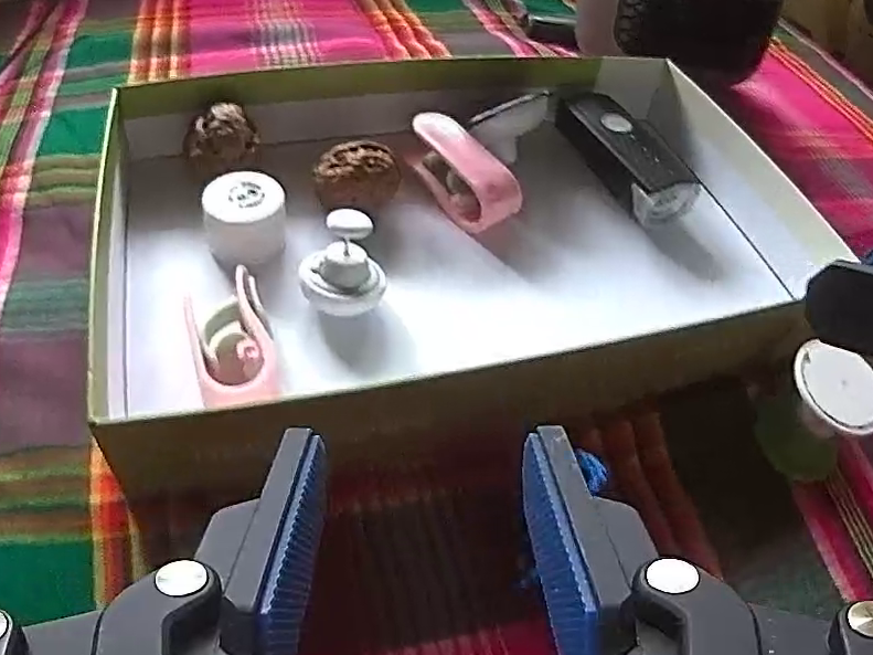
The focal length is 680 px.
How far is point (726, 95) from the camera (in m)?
0.354
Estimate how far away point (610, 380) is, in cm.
17.8
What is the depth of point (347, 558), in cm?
15.5
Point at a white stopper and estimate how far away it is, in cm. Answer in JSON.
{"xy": [342, 281], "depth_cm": 19.5}
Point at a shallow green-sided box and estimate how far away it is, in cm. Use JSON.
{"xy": [423, 402], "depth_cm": 15.7}
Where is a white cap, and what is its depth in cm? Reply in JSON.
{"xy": [836, 391], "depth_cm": 16.8}
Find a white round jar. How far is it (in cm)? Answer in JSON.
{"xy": [243, 214], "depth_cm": 20.5}
